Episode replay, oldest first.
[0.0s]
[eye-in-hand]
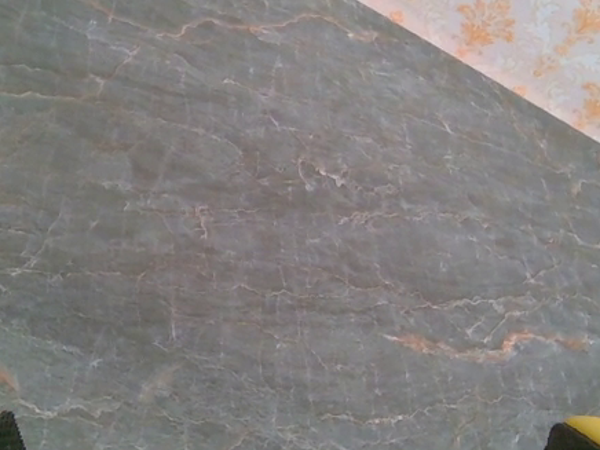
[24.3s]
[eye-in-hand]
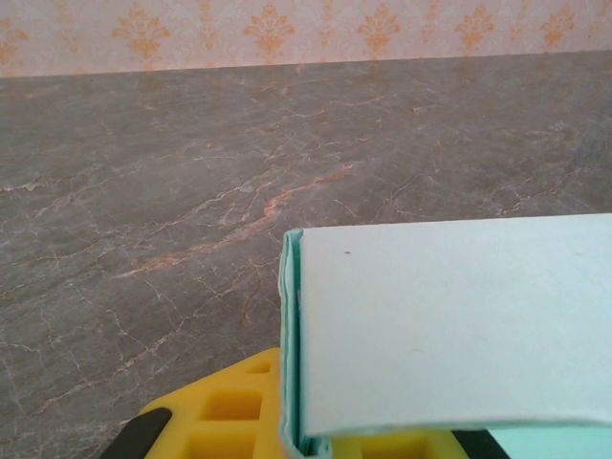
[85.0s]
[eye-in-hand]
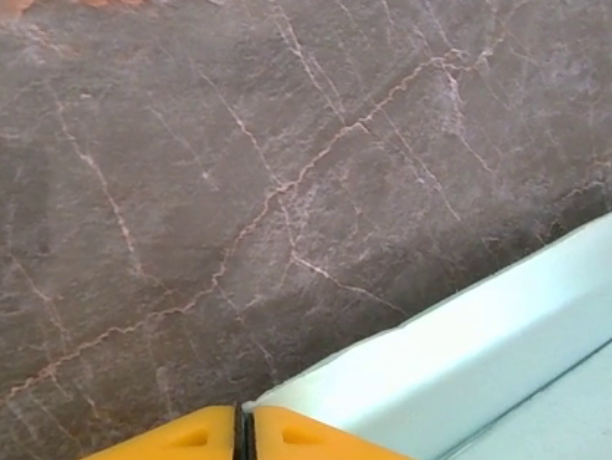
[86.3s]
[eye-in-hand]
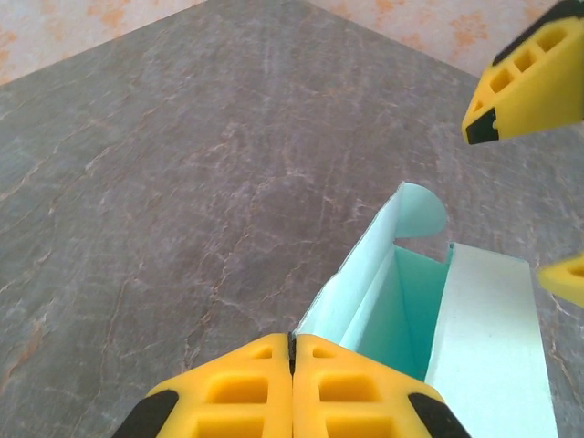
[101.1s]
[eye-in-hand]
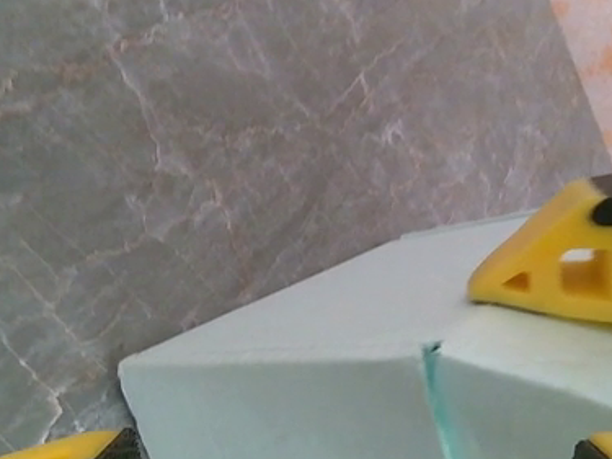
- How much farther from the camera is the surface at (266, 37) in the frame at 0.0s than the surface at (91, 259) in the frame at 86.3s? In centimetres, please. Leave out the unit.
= 17.2
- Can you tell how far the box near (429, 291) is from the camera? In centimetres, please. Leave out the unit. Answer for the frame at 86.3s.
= 20.8
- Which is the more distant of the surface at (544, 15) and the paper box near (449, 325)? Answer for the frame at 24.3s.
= surface at (544, 15)
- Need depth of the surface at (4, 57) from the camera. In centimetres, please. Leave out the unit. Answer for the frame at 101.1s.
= 19.1
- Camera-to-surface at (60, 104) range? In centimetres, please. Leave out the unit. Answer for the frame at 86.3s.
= 36.2
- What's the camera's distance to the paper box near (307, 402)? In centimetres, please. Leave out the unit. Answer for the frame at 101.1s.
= 14.0
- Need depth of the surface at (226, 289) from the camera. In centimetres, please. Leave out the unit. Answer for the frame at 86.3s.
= 26.9
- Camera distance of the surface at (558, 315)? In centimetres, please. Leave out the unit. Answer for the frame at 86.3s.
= 30.1
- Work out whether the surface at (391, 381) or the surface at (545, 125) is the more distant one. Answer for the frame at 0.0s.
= surface at (545, 125)
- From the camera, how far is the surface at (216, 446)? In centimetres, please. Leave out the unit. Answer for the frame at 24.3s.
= 5.8
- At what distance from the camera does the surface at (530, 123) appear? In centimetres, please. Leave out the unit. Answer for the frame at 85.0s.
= 14.6
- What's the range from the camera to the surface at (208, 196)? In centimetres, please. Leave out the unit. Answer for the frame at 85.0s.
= 10.1
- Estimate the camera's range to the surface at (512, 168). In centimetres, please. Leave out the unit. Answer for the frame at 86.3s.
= 41.3
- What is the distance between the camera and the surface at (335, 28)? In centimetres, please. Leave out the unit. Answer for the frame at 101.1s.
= 31.8
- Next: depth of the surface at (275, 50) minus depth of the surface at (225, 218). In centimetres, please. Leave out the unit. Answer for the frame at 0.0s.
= 9.9
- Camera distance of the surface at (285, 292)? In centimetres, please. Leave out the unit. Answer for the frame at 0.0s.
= 32.8
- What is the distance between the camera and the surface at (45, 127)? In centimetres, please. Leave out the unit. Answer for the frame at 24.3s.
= 31.5
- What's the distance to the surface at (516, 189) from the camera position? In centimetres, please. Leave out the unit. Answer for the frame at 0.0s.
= 46.8
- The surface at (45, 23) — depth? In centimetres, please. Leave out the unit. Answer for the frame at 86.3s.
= 37.6
